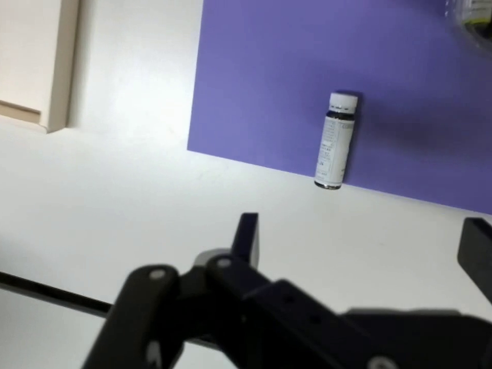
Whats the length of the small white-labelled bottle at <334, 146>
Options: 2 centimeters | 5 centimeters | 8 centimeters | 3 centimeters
8 centimeters
